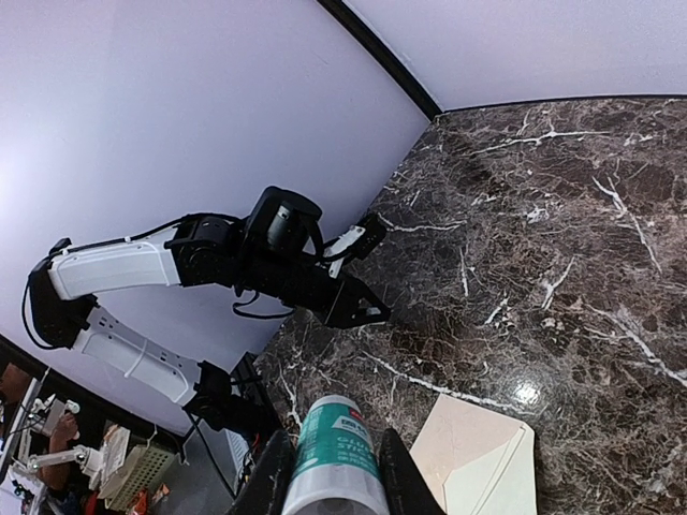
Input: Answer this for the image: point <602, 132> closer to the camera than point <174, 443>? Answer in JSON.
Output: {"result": true}
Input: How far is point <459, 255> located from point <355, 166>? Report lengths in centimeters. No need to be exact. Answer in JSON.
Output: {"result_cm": 38}
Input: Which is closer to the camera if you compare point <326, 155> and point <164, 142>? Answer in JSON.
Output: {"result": "point <164, 142>"}
